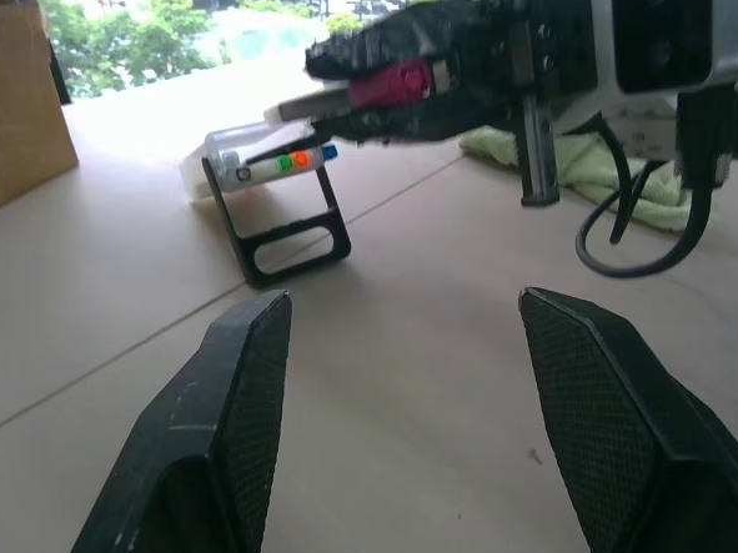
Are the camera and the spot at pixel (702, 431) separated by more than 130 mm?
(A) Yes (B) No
B
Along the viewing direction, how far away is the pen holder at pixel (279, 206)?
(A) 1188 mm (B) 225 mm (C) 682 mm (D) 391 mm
D
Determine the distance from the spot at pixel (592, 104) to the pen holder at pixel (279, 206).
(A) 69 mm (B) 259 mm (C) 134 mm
B
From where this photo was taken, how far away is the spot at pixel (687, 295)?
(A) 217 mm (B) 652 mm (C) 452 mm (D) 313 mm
D
